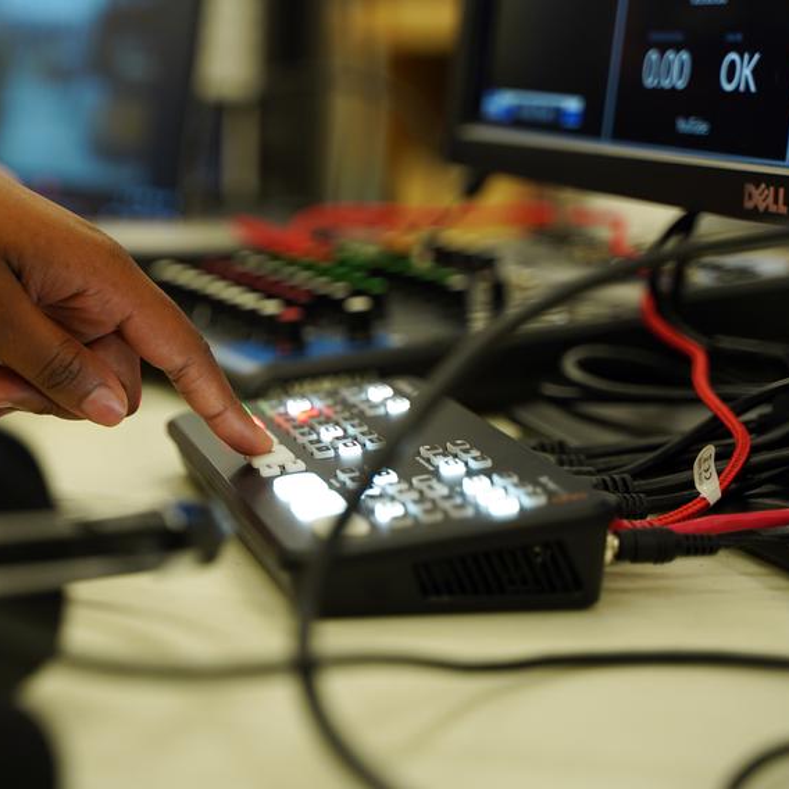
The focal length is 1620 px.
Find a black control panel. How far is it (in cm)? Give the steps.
Location: (407, 507)
Opposite edges: (170, 432), (603, 553)
Apparent size = √((603 − 170)² + (553 − 432)²) = 450 px
Physical size ≈ 17.0 cm
Depth = focal length × physical size / apparent size = 1620 × 17.0 / 450 = 61.2 cm
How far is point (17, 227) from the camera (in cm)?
69.8
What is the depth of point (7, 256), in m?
0.701
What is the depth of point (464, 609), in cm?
60.8
